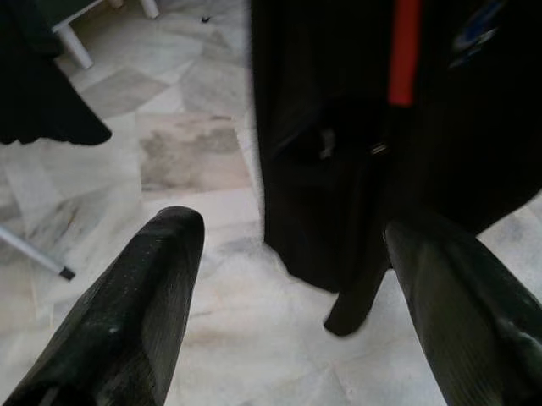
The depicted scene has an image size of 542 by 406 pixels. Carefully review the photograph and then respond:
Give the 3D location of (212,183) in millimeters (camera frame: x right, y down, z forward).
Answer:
(-176, -52, 963)

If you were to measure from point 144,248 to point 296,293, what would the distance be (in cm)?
75.2

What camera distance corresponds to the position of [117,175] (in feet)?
3.291

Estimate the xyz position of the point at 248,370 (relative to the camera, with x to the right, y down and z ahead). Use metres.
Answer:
(-0.055, 0.350, 0.712)

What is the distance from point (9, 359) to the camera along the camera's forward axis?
0.763 meters

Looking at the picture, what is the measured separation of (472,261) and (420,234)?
1.6 cm

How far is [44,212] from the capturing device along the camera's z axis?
0.953 meters

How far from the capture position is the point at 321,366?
2.316ft

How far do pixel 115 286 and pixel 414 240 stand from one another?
6.8 cm

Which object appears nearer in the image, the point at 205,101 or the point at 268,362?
the point at 268,362

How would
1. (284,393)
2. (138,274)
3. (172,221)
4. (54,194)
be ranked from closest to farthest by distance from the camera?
(138,274)
(172,221)
(284,393)
(54,194)

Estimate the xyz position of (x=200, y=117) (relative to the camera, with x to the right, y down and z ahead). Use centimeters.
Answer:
(-24.2, -27.8, 111.2)

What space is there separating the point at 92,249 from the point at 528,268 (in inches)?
41.91

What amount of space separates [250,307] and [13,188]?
0.808 m

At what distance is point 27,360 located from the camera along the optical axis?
0.759m

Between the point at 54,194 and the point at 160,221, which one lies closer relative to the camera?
the point at 160,221

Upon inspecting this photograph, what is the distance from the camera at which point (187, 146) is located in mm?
1046

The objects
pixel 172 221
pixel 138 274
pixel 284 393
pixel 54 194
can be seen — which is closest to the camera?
pixel 138 274

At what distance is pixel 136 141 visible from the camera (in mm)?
1073

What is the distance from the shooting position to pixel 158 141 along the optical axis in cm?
106.6

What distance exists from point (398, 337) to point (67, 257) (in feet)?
2.707

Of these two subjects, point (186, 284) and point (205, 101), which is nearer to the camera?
point (186, 284)

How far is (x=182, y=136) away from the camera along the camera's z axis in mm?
1070
